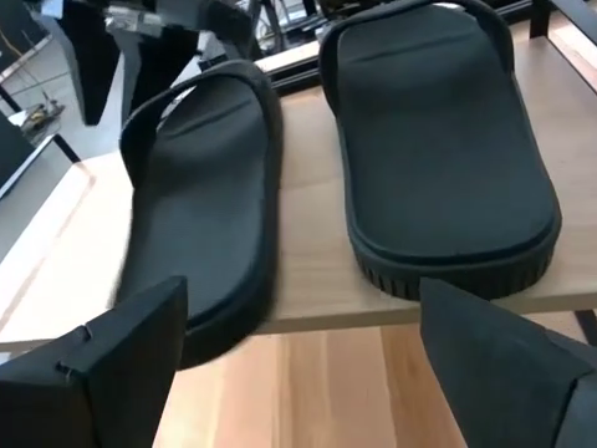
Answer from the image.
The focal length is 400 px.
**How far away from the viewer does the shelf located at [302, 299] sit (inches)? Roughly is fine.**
7 in

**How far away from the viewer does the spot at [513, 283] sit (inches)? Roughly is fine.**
6 in

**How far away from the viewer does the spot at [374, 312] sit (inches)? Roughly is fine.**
7 in

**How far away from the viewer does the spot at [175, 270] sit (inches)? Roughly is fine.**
8 in

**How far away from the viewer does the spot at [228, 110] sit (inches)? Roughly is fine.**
11 in

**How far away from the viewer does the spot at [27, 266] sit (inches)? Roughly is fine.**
11 in

